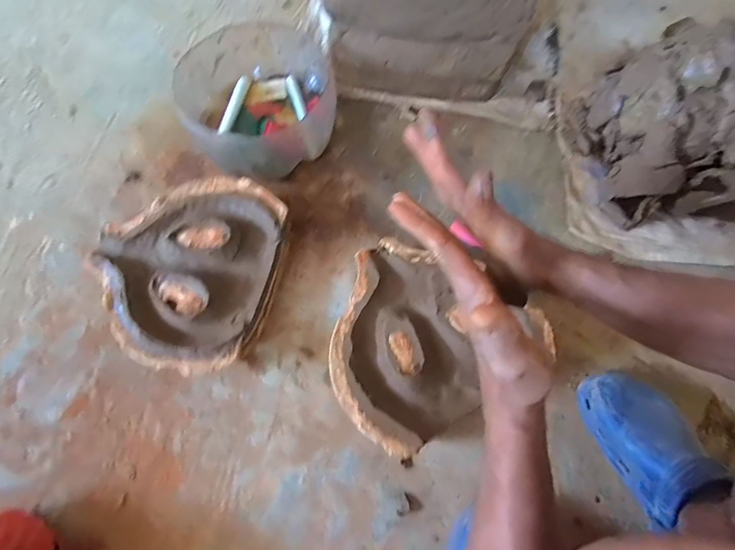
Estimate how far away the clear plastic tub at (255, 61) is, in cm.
65.4
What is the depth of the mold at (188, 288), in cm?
57.0
